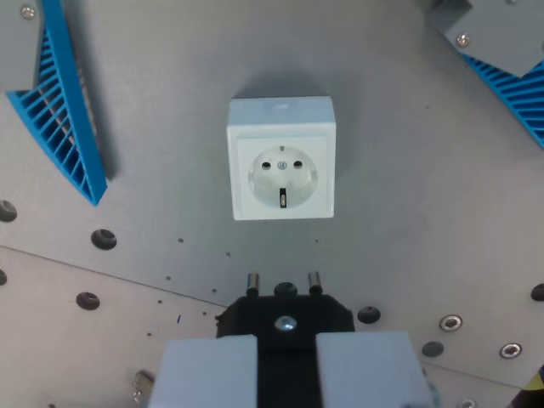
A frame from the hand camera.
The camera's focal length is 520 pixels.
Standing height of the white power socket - 1.9 inches
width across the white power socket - 2.3 inches
